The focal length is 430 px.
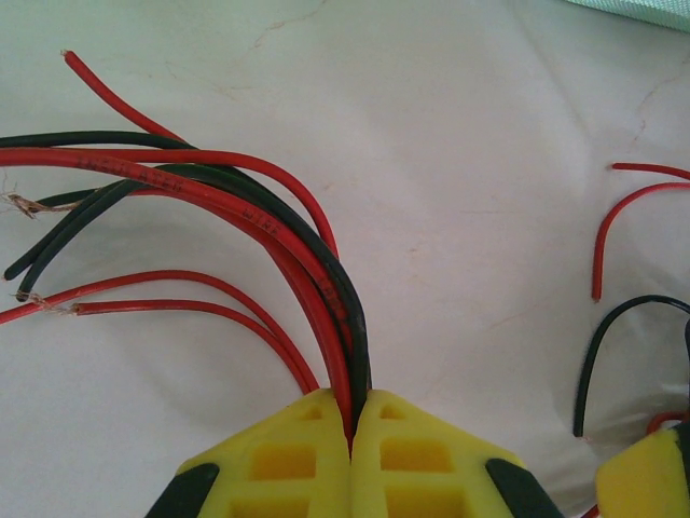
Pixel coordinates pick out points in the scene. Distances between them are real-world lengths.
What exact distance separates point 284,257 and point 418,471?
4.8 centimetres

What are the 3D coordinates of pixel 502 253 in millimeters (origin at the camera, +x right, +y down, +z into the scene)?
(66, -2, 178)

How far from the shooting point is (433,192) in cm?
17.6

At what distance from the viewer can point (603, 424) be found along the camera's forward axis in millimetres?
175

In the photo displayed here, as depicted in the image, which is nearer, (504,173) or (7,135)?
(7,135)

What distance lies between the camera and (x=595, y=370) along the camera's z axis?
0.179m

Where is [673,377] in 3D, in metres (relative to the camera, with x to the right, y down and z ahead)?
(0.146, 0.053, 0.187)

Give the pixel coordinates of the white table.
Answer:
(464,140)

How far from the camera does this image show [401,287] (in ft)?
0.542

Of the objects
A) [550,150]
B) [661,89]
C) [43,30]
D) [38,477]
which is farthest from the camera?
[661,89]

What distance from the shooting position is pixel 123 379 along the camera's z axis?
138 mm

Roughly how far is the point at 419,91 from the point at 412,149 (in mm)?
28

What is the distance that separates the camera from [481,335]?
170 millimetres

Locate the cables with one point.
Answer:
(270, 216)

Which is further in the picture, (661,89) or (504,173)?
(661,89)

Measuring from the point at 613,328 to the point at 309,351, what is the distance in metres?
0.134

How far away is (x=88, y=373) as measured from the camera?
5.34 inches

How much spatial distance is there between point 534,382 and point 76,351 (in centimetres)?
16.9

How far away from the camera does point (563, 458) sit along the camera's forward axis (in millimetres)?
168
